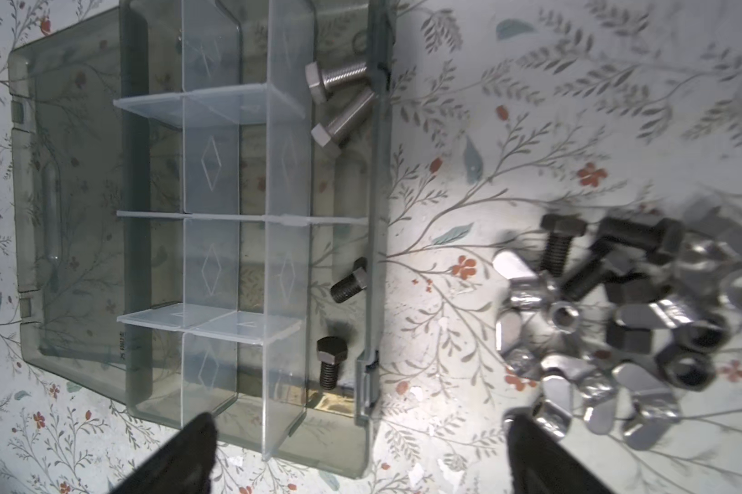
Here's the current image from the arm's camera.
Gripper's leading side when heading for the black screw at (x=608, y=263), camera view: right or left?
A: left B: right
B

If the image were mirrored left to right before planning, on which side, left or right, would the dark screw at (x=562, y=226) appear?
A: left B: right
A

Measured horizontally, which side edge of the photo is a shorter distance from the black screw at (x=608, y=263): left or right?
A: left B: right
B

